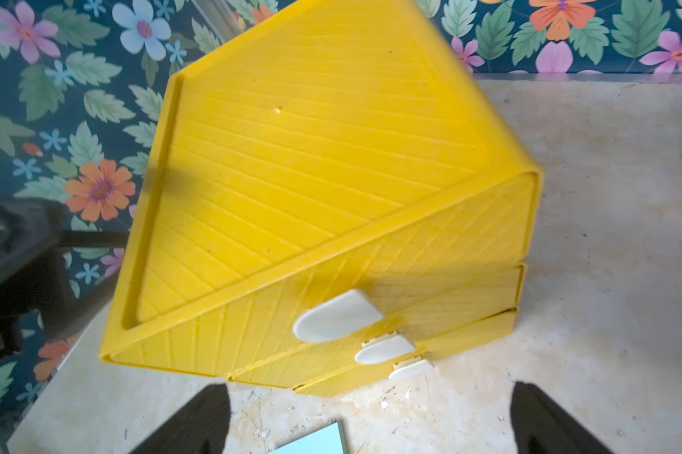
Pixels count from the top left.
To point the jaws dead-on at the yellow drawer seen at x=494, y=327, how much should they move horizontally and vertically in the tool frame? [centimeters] right by 10.3 centimeters / down by 8.4 centimeters
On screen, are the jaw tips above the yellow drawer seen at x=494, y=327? no
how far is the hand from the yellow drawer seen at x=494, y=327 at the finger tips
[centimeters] 17.8 centimeters
